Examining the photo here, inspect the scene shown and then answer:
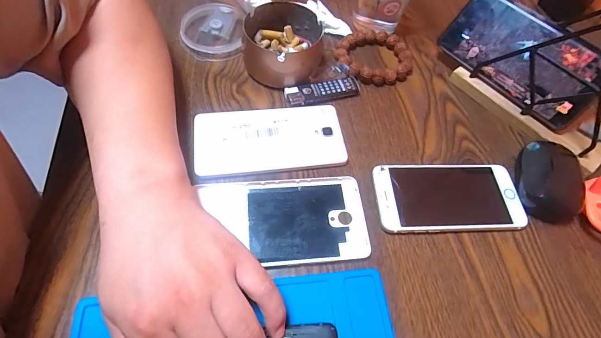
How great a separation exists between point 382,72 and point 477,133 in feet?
0.400

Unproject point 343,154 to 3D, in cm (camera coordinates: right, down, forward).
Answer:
(4.2, -1.4, 32.2)

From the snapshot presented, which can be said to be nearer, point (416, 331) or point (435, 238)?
point (416, 331)

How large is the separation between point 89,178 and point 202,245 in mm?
153

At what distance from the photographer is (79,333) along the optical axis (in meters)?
0.239

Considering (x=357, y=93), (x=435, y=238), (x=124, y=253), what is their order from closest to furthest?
(x=124, y=253) < (x=435, y=238) < (x=357, y=93)

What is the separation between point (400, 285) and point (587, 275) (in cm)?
16.7

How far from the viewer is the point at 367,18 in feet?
1.428

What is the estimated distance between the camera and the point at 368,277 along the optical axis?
0.270 m

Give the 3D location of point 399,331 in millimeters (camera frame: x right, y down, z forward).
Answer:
(75, 123, 254)

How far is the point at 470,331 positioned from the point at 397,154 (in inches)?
6.43

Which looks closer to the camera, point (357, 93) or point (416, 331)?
point (416, 331)

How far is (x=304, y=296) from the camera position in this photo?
0.261 m

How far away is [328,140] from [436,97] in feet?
0.492

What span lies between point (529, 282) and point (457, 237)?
66 millimetres

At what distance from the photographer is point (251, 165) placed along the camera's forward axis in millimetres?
309

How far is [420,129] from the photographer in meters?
0.358

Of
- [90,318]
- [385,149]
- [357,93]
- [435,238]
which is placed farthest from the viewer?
[357,93]

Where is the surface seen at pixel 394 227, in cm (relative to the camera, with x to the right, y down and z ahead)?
(8.1, 5.1, 28.9)

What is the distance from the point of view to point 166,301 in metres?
0.195

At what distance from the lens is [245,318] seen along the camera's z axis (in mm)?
202

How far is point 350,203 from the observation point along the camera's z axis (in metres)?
0.304

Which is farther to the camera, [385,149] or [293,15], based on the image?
[293,15]
